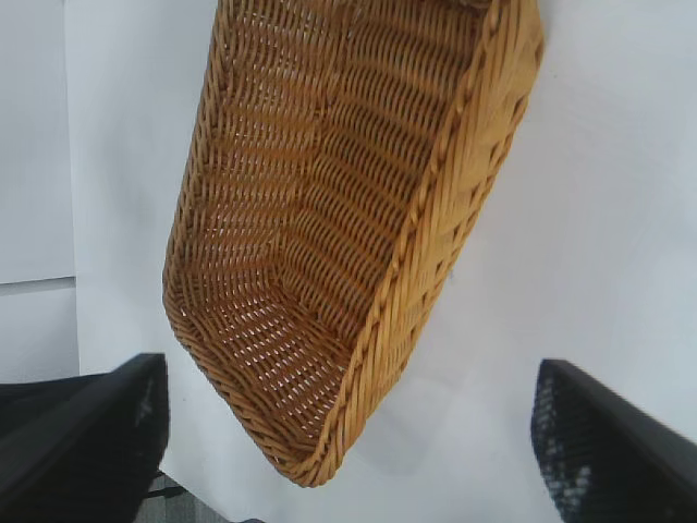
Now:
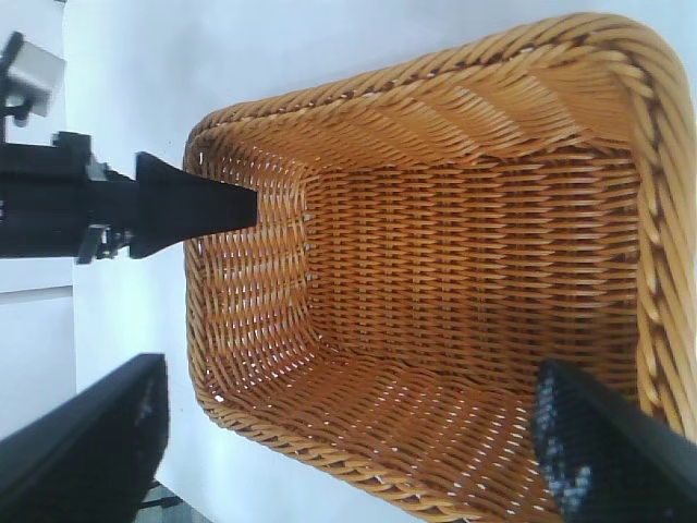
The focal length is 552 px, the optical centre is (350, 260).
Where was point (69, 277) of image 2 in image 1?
[71, 267]
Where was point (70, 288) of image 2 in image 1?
[73, 279]
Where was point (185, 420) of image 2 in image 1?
[188, 409]
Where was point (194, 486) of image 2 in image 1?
[197, 475]
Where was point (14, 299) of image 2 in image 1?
[17, 289]
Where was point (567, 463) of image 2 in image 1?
on the gripper
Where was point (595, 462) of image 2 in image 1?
on the gripper
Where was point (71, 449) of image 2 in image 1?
on the gripper
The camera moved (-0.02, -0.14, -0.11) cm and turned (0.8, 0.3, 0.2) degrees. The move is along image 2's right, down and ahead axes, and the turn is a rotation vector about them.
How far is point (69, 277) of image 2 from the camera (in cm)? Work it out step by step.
Same point in image 1: (71, 267)
Lens distortion: small
Without the rotation = (71, 267) rotated by (-0.8, -0.3, -0.2) degrees = (67, 276)
Shift in x = 67 - 69 = -2 px, too small to triangulate
Estimated depth ≈ 80.4 cm
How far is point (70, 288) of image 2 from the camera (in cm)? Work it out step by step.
Same point in image 1: (73, 279)
Lens distortion: small
Without the rotation = (73, 279) rotated by (-0.8, -0.3, -0.2) degrees = (69, 288)
Shift in x = 69 - 70 = -1 px, too small to triangulate
Estimated depth ≈ 81.3 cm
